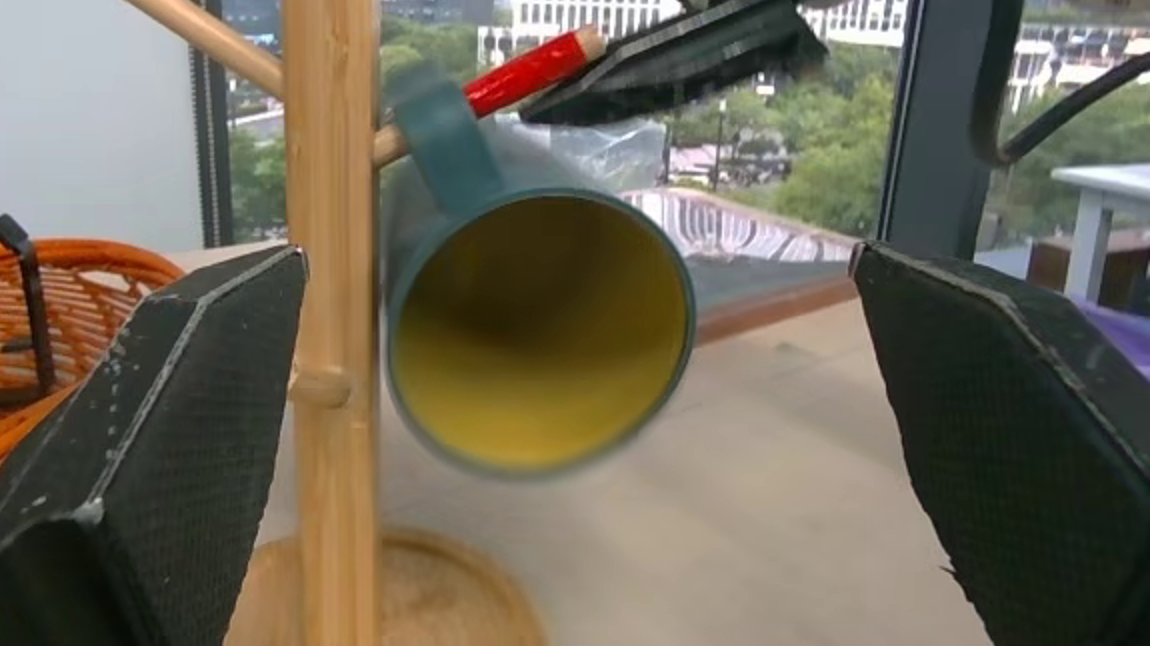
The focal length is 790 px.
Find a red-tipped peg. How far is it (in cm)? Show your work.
Position in the image: (531, 71)
Opposite edges: (469, 105), (598, 38)
Apparent size = √((598 − 469)² + (105 − 38)²) = 145 px
Physical size ≈ 3.6 cm
Distance from the camera = focal length × physical size ÷ apparent size = 790 × 3.6 ÷ 145 = 19.6 cm
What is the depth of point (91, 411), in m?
0.063
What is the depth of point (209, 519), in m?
0.071
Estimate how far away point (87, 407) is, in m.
0.063
